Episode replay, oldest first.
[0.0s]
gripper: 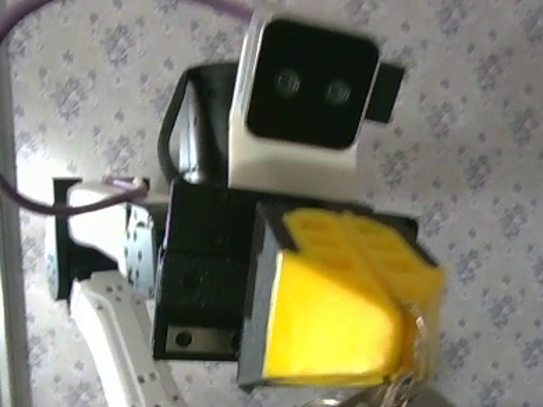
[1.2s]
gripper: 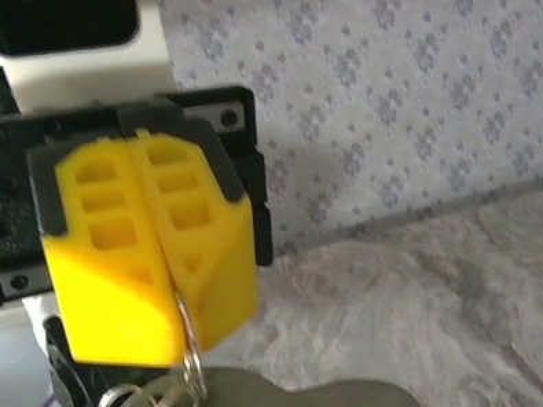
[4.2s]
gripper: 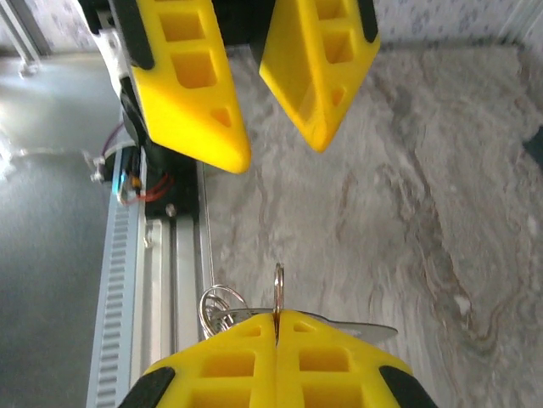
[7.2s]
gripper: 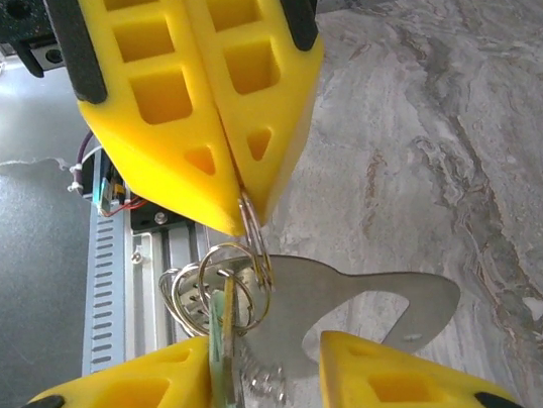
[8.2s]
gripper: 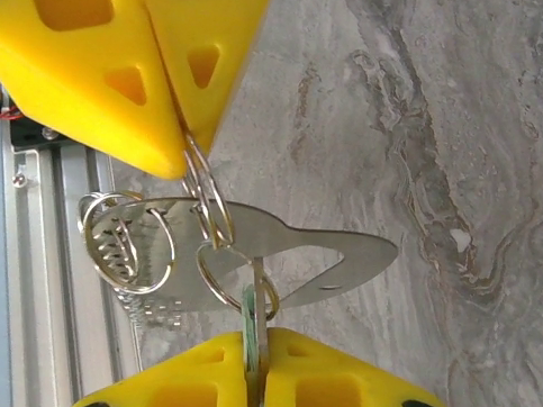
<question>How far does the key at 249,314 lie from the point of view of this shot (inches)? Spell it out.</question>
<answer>Three inches</answer>
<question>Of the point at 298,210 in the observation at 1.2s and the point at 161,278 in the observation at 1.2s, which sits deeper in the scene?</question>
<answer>The point at 298,210 in the observation at 1.2s</answer>
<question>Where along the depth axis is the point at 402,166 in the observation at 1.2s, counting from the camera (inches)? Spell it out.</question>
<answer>Thirty-two inches</answer>
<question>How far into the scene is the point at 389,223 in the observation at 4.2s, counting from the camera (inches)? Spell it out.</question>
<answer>Eighteen inches</answer>
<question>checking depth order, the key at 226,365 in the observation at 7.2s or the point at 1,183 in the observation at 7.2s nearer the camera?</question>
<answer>The key at 226,365 in the observation at 7.2s</answer>
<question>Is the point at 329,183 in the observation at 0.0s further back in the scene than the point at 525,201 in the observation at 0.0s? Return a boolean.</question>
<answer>False</answer>
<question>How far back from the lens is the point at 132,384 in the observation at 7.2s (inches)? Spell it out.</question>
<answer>Three inches</answer>
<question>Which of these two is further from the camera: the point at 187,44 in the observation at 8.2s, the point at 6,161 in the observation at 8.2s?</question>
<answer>The point at 6,161 in the observation at 8.2s</answer>
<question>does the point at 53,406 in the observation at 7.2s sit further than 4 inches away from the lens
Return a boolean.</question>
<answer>False</answer>
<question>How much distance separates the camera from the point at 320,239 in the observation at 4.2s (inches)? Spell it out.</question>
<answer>Seventeen inches</answer>
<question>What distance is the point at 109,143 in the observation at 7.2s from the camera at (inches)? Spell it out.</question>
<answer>Three inches</answer>
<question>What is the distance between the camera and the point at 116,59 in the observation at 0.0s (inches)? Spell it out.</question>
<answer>Twenty-seven inches</answer>
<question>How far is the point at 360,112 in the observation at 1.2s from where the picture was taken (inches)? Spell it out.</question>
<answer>Thirty inches</answer>
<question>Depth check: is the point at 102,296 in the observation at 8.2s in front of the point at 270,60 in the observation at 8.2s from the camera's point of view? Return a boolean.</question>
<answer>True</answer>
